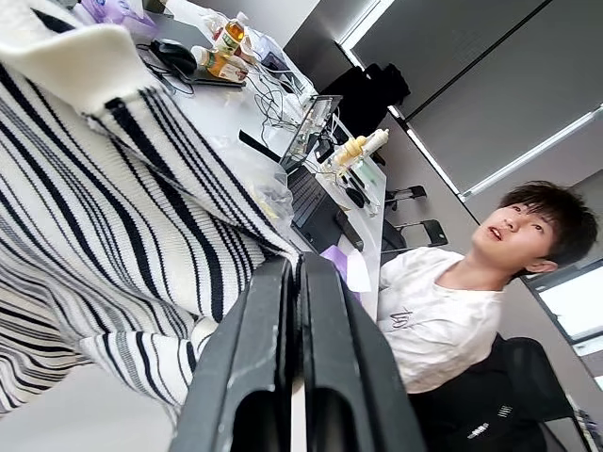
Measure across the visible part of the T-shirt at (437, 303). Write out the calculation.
Actual span ~ 33.7 cm
Edge pixels: (414, 250), (466, 368)
Span in the image = sqrt((466 - 414)**2 + (368 - 250)**2) = 129 px
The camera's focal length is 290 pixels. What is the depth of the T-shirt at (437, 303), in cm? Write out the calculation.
Distance from the camera = focal length * actual span / span in the image = 290 * 33.7 / 129 = 75.8 cm
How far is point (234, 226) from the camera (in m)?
0.096
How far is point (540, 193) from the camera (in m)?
0.654
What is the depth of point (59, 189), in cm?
11.4
